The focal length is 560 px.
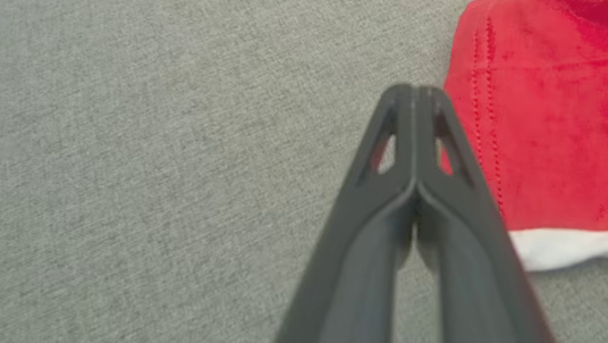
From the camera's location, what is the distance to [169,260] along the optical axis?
19.0cm

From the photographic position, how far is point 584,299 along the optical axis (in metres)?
0.15

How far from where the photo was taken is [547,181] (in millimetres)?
164

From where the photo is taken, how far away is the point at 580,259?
153 millimetres

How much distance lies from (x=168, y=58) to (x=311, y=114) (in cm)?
7.3

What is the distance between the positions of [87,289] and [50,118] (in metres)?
0.08

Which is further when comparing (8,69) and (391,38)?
(8,69)

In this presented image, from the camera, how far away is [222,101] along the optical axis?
0.22 m

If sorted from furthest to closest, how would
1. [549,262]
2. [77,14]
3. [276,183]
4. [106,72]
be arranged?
[77,14] → [106,72] → [276,183] → [549,262]

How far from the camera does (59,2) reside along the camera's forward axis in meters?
0.28

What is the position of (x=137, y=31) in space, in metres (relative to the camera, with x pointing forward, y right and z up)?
(0.254, -0.073, 0.062)

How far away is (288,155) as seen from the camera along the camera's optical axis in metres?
0.20

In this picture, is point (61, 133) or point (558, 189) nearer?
point (558, 189)

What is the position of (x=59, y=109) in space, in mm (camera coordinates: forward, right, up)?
(238, -97, 26)

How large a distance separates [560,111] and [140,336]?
146 mm

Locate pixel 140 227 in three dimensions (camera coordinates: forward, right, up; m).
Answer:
(0.199, -0.053, -0.018)

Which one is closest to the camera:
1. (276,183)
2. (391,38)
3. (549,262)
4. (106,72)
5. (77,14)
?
(549,262)

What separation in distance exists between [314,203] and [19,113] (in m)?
0.13

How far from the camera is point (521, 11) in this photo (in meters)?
0.18

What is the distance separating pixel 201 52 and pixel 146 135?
0.04m

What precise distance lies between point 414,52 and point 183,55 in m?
0.10

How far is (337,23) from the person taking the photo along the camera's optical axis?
228mm

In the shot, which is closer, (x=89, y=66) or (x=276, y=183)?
(x=276, y=183)
